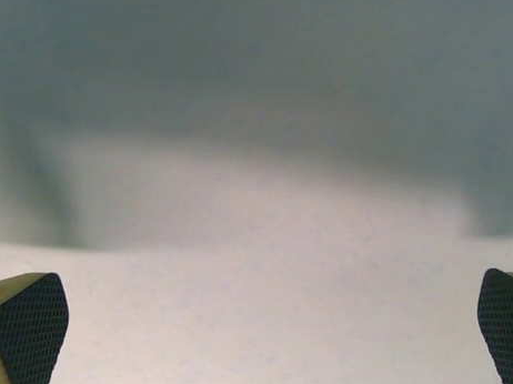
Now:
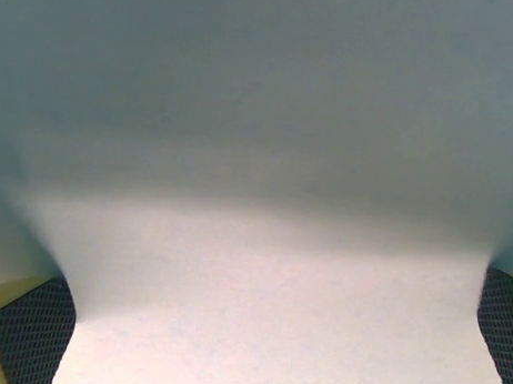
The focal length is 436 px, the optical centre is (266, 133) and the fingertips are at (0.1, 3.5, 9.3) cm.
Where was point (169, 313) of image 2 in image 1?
[178, 286]
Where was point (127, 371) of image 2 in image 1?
[137, 339]
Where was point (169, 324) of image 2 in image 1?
[177, 296]
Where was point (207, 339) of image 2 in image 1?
[209, 311]
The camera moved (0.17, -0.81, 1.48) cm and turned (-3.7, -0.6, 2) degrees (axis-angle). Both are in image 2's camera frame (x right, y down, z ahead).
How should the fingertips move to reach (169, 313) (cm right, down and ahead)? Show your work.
In image 1: (178, 286)
Lens distortion: small
With the camera's turn undone = (178, 286) rotated by (3.7, 0.6, -2) degrees = (189, 258)
Disparity in y = 258 - 313 = -55 px
Pixels from centre = 258 - 133 = 125 px
Depth = (focal length × move down - pixels from centre × move ahead) / disparity = (436 × (-0.81) - 125 × 1.48) / (-55) = (-353.16 - 185) / (-55) = -538.16 / (-55) = 9.8 cm
Right of the camera = (x - centre x) × depth / focal length = (169 - 266) × 9.8 / 436 = -2.2 cm
Down from the camera = (y - centre y) × depth / focal length = (313 - 133) × 9.8 / 436 = 4.0 cm
Offset = (right, down, depth) - fingertips = (-2.2, 4.0, 9.8) - (0.1, 3.5, 9.3) = (-2.3, 0.5, 0.5) cm
Between the fingers? maybe
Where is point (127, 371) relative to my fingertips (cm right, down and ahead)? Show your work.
In image 1: (137, 339)
Lens distortion: small
With the camera's turn undone = (137, 339) rotated by (3.7, 0.6, -2) degrees = (152, 309)
Disparity in y = 309 - 371 = -62 px
Pixels from centre = 309 - 133 = 176 px
Depth = (focal length × move down - pixels from centre × move ahead) / disparity = (436 × (-0.81) - 176 × 1.48) / (-62) = (-353.16 - 260.48) / (-62) = -613.64 / (-62) = 9.9 cm
Right of the camera = (x - centre x) × depth / focal length = (127 - 266) × 9.9 / 436 = -3.2 cm
Down from the camera = (y - centre y) × depth / focal length = (371 - 133) × 9.9 / 436 = 5.4 cm
Offset = (right, down, depth) - fingertips = (-3.2, 5.4, 9.9) - (0.1, 3.5, 9.3) = (-3.3, 1.9, 0.6) cm
Between the fingers? no
